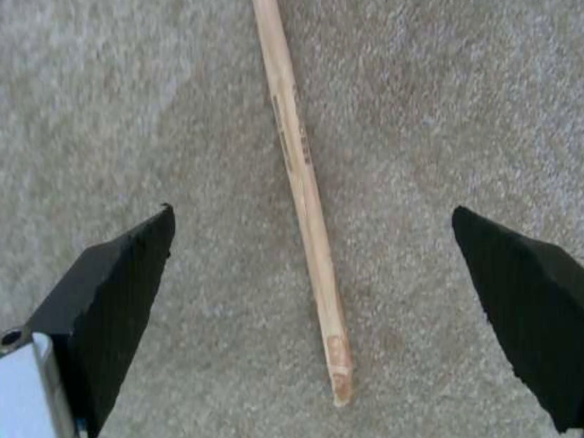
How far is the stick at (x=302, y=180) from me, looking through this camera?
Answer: About 19.7cm
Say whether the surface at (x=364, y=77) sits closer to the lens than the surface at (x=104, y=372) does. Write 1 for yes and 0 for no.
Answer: 0
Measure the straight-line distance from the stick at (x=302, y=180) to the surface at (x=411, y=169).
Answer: About 7.4cm
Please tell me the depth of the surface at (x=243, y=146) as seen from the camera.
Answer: About 20.9cm
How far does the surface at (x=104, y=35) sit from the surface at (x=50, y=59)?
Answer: About 3.3cm
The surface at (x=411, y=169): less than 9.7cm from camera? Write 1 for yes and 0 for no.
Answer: 0
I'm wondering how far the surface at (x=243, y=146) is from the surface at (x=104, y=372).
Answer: About 14.5cm
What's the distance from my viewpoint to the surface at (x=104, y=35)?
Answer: About 20.3cm
